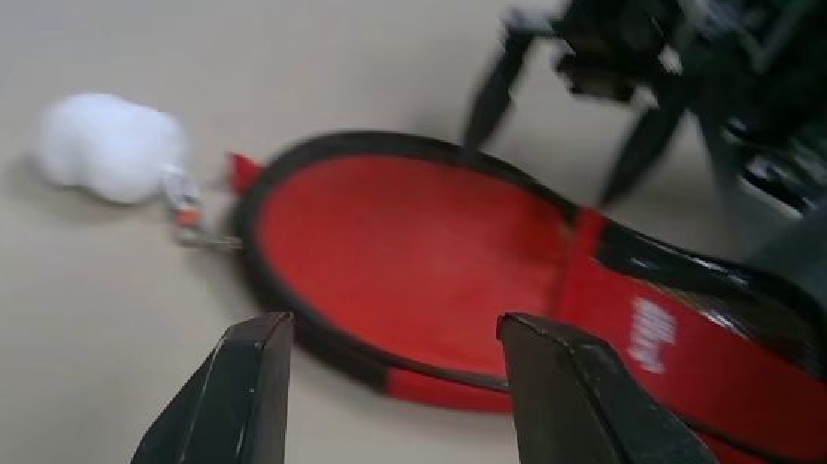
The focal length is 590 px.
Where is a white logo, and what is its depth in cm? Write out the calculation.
Pixel: (653, 324)
Edges: (632, 334), (673, 338)
Apparent size = √((673 - 632)² + (338 - 334)²) = 41 px
True size ≈ 2.0 cm
Depth = focal length · true size / apparent size = 590 · 2.0 / 41 = 28.8 cm
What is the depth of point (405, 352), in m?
0.232
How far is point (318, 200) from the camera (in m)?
0.296
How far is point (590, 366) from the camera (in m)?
0.075
